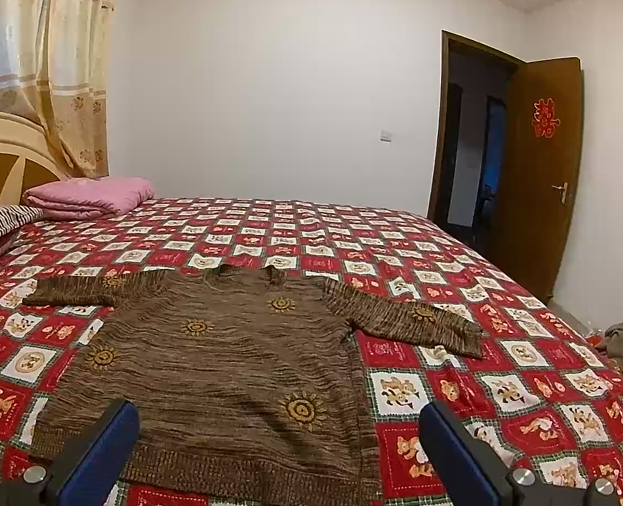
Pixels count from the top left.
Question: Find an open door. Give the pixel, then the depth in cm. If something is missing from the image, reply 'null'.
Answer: column 542, row 169, 213.1 cm

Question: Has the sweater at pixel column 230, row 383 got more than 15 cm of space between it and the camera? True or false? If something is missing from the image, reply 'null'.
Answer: True

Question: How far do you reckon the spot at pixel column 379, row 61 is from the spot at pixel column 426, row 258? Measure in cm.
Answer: 196.5 cm

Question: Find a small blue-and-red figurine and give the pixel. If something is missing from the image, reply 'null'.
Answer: null

